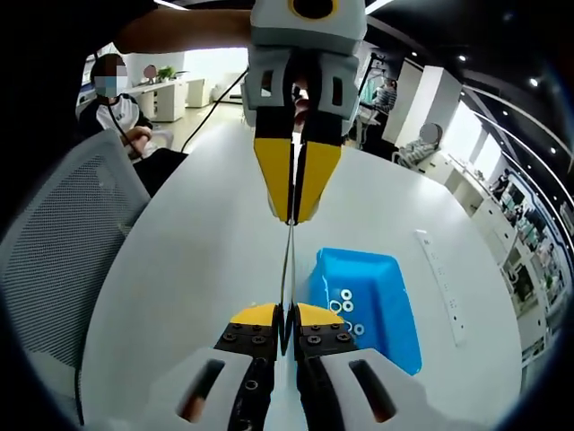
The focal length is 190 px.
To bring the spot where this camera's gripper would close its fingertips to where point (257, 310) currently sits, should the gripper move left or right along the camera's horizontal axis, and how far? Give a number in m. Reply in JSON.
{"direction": "left", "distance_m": 0.021}

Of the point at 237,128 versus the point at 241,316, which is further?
the point at 237,128

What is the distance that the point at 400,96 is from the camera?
2.902 m

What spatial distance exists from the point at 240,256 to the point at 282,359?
145mm

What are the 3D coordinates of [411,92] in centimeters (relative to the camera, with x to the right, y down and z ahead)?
(268.3, -278.3, 276.6)

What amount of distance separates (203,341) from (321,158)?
0.671 ft

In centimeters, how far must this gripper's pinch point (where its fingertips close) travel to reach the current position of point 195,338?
12.6

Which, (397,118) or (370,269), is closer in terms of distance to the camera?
(370,269)

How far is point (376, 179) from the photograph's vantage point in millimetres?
541

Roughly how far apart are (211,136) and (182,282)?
0.467 meters

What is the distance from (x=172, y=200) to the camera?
29.1 cm

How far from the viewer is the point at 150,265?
19.9 centimetres

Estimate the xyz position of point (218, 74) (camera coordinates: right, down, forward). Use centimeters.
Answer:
(-150.9, -315.5, 300.6)

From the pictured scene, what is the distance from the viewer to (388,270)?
23.7 centimetres

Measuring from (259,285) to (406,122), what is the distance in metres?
4.573

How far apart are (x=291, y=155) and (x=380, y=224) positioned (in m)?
0.342

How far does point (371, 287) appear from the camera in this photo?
25.1 centimetres

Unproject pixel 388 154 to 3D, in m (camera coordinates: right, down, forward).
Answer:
(1.199, -0.773, 1.938)

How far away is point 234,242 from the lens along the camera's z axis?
0.263 metres

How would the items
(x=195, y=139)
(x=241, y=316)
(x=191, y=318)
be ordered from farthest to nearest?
1. (x=195, y=139)
2. (x=191, y=318)
3. (x=241, y=316)

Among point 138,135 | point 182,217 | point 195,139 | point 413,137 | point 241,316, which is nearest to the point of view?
point 241,316

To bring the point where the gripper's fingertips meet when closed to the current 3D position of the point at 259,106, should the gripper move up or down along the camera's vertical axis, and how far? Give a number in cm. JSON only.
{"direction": "up", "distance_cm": 12.9}

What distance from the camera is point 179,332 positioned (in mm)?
155

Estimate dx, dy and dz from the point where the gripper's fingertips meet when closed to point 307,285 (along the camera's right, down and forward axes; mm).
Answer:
(21, 25, 115)

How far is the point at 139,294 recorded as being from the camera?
16.6 cm

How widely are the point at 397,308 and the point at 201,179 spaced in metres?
0.406

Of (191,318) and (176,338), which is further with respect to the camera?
(191,318)
